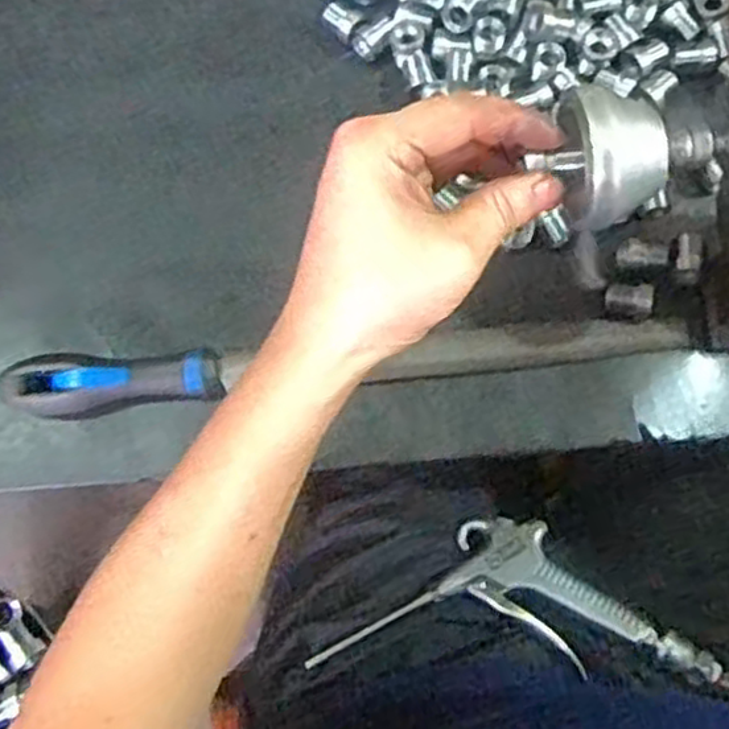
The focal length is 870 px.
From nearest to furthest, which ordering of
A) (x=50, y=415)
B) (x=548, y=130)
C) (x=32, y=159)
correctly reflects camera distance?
(x=548, y=130) < (x=50, y=415) < (x=32, y=159)

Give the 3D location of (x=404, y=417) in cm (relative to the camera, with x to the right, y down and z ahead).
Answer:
(2.1, 2.8, 47.2)

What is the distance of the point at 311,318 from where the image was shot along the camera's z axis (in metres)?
0.311

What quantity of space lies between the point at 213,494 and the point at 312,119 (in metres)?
0.277

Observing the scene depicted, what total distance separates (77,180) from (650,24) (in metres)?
0.355

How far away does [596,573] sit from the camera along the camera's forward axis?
0.551 m

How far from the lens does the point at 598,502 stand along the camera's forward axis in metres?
0.563

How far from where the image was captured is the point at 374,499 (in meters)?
0.592

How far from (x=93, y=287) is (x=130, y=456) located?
9.9 cm

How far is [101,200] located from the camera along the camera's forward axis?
50.1 cm

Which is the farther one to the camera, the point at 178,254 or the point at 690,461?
the point at 690,461

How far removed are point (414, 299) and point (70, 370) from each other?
0.232 m

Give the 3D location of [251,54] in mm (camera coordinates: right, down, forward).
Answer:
(-70, -192, 530)

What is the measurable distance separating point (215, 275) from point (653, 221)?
0.244m

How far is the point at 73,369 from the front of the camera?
1.501 ft

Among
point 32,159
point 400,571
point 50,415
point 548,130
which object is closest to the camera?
point 548,130

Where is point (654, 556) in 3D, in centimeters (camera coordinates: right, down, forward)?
(17.6, 11.6, 54.4)

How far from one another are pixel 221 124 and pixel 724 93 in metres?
0.298

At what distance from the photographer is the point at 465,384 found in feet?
1.552

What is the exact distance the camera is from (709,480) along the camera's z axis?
541 millimetres

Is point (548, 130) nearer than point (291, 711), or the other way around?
point (548, 130)

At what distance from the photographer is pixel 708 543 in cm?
53.3
